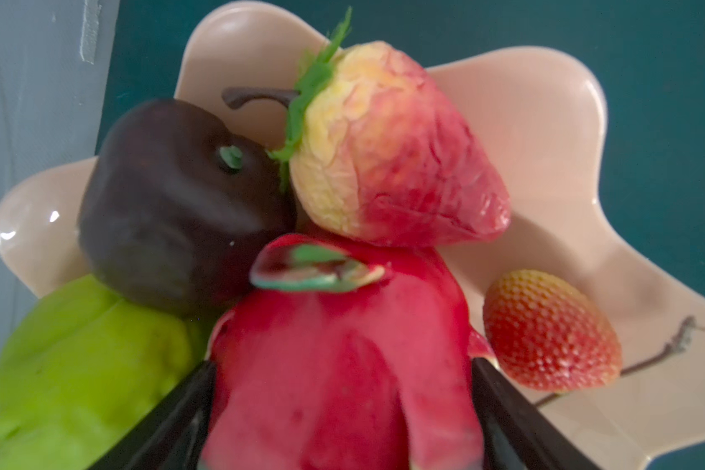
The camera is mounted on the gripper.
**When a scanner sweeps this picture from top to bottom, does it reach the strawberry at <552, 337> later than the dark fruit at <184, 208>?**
Yes.

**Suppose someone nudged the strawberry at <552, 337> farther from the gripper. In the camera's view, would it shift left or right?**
Right.

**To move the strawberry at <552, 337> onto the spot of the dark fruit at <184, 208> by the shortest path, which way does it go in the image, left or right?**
Left.

